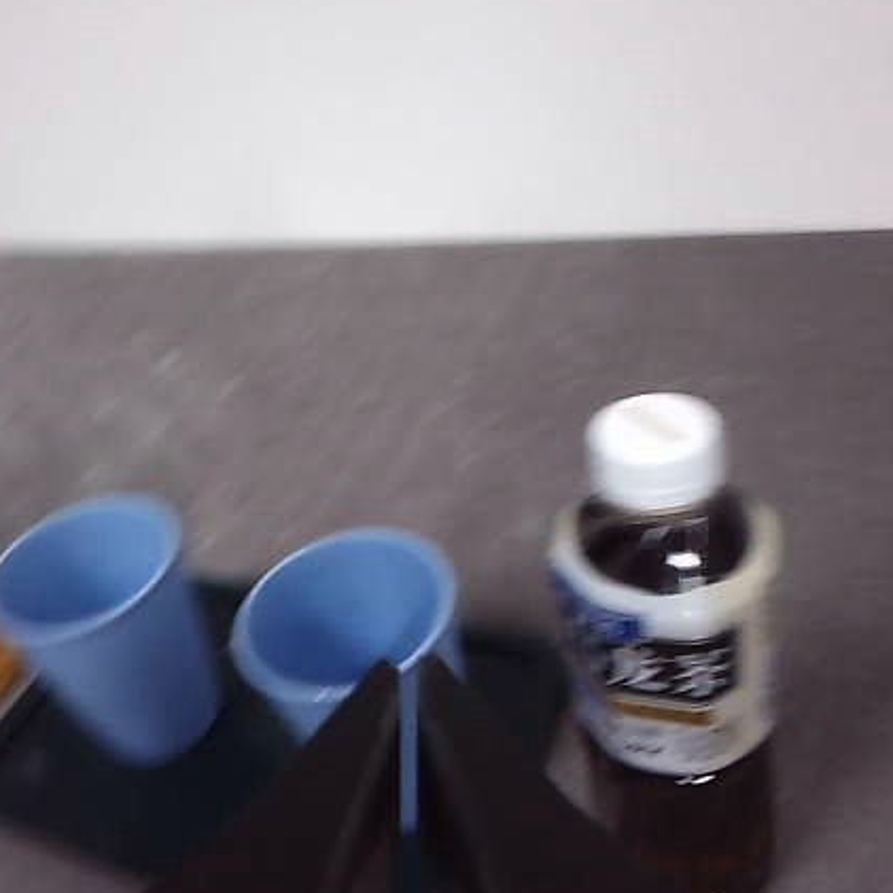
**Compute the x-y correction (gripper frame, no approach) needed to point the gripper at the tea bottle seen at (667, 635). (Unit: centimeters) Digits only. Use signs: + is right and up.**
6.6, -5.6

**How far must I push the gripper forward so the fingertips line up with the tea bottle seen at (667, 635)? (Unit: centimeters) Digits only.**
10.5

